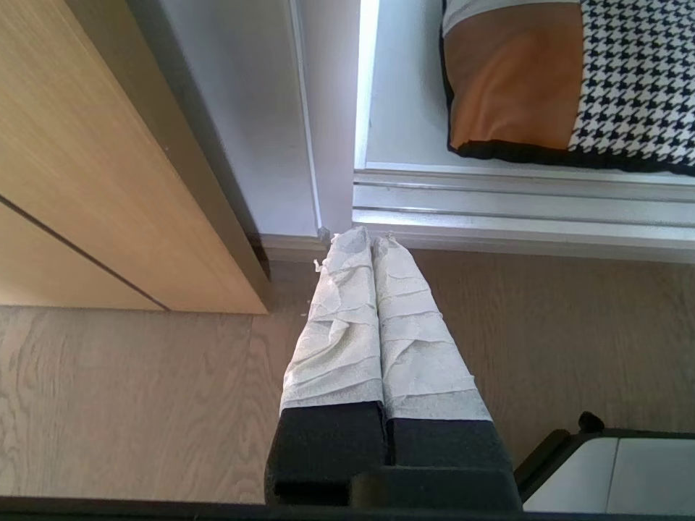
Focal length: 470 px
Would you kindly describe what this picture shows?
A gripper with jaws wrapped in whitish tape points across a wooden floor towards a white frame and wall corner, with a light wooden piece of furniture on the left and a patterned cushion at the top right.

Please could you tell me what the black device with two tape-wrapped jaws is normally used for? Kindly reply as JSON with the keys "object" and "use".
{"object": "gripper", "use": "grasping and holding objects"}

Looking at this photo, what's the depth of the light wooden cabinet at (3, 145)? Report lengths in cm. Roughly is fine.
about 28 centimetres

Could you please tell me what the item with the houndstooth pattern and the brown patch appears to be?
A cushion or pillow

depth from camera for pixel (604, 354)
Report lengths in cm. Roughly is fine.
about 71 centimetres

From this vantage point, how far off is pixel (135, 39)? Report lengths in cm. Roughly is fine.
about 24 centimetres

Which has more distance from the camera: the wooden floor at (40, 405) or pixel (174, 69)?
the wooden floor at (40, 405)

